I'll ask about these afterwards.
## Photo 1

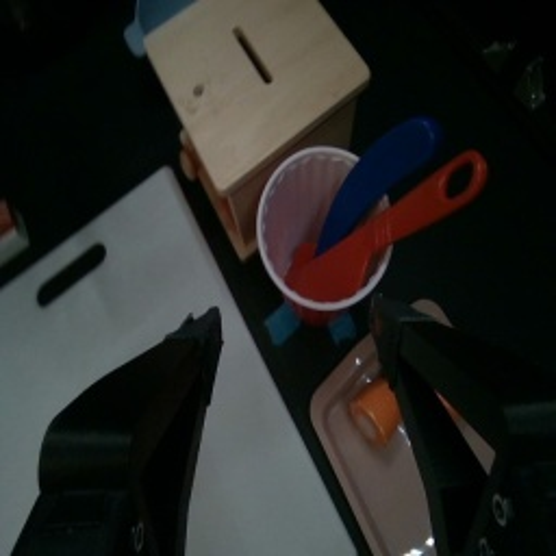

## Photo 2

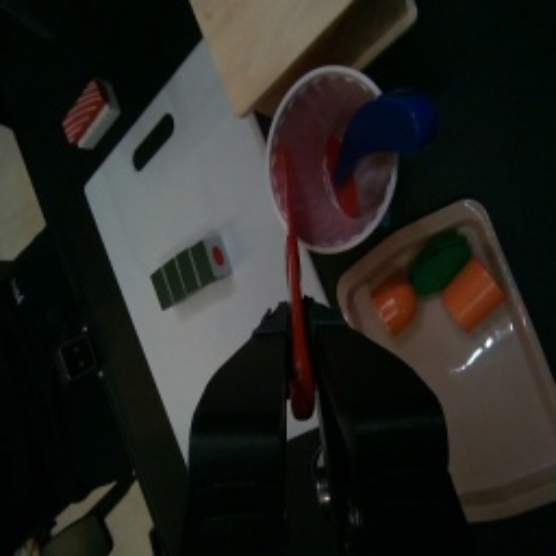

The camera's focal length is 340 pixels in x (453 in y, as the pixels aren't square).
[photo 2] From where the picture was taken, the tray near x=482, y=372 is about 32.2 centimetres away.
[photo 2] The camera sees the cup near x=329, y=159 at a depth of 32.2 centimetres.
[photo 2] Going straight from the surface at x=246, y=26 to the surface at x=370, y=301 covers 22.4 centimetres.
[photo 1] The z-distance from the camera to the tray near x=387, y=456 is 31.0 centimetres.
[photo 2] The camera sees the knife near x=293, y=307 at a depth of 12.4 centimetres.
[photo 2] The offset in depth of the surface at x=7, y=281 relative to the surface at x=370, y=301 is 46.1 centimetres.
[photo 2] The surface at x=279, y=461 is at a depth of 7.1 centimetres.
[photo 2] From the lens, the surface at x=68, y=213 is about 54.6 centimetres away.
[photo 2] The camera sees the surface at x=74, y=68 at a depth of 50.3 centimetres.
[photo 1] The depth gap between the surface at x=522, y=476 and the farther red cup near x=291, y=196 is 22.8 centimetres.
